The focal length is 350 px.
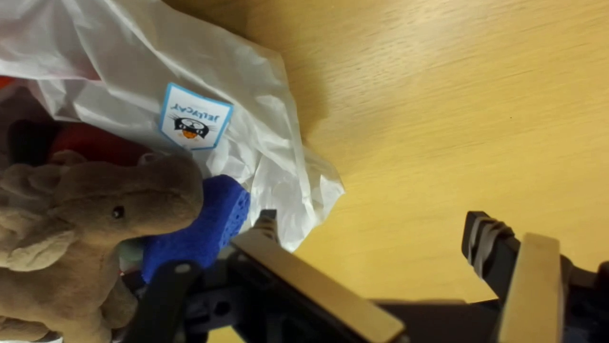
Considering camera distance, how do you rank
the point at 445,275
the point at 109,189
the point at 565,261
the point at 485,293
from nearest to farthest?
the point at 565,261
the point at 109,189
the point at 445,275
the point at 485,293

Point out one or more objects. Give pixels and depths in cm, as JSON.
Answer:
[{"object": "brown plush toy", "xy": [95, 216], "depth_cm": 17.4}, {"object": "white plastic bag", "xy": [256, 105], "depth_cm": 18.2}, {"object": "blue sponge", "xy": [210, 223], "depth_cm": 20.0}, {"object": "printed tag", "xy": [195, 116], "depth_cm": 18.7}, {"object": "honey-coloured wooden table", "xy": [451, 110], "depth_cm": 29.3}]

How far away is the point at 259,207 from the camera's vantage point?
0.267 m

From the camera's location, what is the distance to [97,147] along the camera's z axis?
21.2cm

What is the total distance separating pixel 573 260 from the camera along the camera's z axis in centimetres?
60.0

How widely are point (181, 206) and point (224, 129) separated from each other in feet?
0.158

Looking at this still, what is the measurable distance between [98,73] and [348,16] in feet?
0.482

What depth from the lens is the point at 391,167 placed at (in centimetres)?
34.8

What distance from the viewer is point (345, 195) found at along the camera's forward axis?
38.1cm

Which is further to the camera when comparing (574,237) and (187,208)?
(574,237)

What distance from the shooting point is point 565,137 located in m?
0.335

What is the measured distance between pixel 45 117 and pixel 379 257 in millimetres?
433

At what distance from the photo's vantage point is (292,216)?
9.65 inches

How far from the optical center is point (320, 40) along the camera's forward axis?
233 millimetres

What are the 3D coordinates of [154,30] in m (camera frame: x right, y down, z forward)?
(-0.070, -0.066, 0.162)

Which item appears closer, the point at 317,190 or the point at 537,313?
the point at 537,313

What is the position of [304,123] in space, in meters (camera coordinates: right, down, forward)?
(-0.002, -0.041, 0.292)

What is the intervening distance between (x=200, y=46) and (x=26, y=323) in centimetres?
21.3
